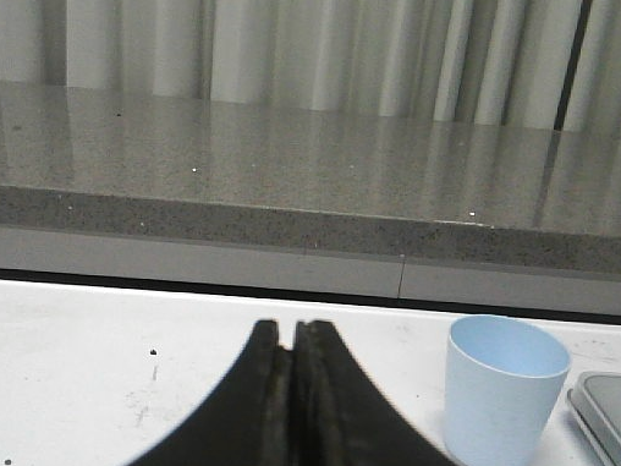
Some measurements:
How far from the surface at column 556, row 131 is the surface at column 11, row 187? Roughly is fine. 977 millimeters
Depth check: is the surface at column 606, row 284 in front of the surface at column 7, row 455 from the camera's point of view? no
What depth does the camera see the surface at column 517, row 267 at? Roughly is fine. 594 millimeters
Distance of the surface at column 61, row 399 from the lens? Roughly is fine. 423 millimeters
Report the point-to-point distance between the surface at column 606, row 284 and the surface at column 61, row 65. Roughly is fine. 1039 millimeters
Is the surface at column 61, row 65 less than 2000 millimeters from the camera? yes
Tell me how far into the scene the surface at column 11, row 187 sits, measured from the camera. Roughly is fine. 560 millimeters
